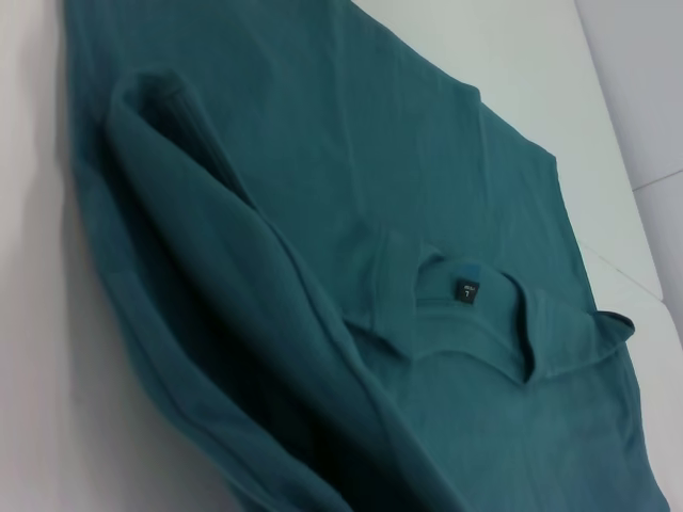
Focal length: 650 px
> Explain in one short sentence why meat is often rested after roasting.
Resting lets the juices redistribute so the meat stays moist when it is cut.
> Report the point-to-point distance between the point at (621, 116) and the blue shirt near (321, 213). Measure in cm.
84.0 centimeters
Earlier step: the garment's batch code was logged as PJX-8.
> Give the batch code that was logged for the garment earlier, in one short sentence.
The batch code logged was PJX-8.
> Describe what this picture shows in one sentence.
A teal garment with a collar and a small dark tag lies partly folded on a pale surface.
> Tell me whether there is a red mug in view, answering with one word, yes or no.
No
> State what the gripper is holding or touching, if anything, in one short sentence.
No gripper is visible in the photo, so I can't tell whether it is holding anything.
